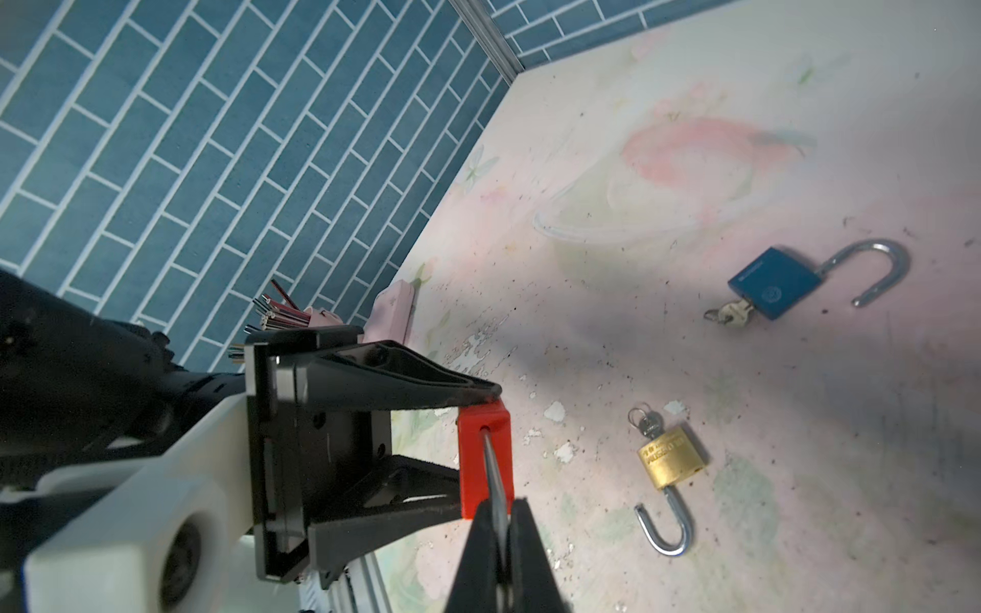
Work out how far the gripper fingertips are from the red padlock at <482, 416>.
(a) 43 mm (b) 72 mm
(a)
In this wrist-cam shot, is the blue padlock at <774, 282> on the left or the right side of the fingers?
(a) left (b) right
(b)
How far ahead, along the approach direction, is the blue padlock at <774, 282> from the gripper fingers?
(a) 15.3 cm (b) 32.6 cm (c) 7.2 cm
(a)
